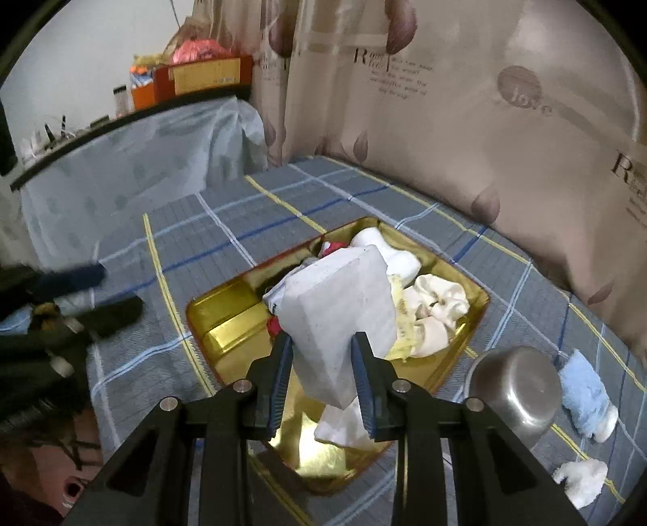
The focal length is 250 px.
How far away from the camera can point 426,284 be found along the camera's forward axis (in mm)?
237

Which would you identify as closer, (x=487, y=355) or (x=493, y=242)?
(x=487, y=355)

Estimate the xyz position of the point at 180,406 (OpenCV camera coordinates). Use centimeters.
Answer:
(-4.5, 4.2, 6.1)

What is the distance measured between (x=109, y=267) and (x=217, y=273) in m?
0.18

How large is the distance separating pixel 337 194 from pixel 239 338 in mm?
314

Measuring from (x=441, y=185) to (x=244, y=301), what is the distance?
0.39 meters

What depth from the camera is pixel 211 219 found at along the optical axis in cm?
35.6

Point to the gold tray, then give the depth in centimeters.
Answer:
(226, 304), 21.7 centimeters

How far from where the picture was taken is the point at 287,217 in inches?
14.45

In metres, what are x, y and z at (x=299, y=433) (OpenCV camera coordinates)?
(-0.018, 0.120, 0.160)

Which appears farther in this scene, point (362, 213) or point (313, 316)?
point (362, 213)

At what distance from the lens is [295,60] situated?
15.74 inches

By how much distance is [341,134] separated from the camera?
21.35 inches

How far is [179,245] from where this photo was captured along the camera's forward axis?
0.31 meters

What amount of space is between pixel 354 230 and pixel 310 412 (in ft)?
0.66

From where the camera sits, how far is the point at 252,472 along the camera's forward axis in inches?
5.14

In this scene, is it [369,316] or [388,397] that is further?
[369,316]

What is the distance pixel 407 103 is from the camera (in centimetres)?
35.0
